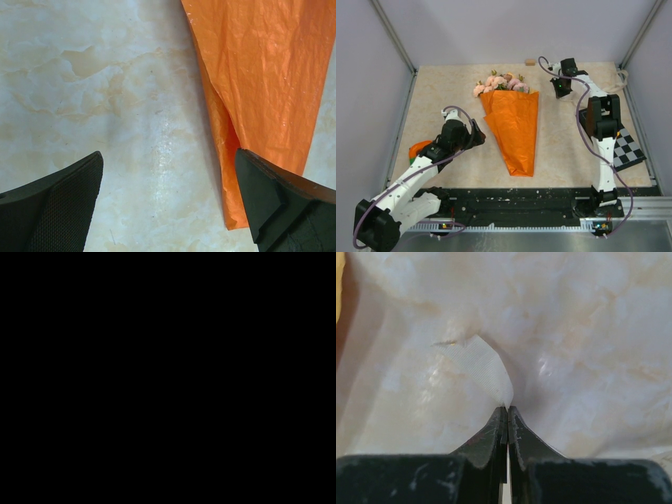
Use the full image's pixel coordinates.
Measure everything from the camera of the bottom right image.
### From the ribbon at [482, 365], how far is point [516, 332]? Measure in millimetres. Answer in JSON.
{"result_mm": 29}

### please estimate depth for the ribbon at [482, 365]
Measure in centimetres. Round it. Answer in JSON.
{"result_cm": 14}

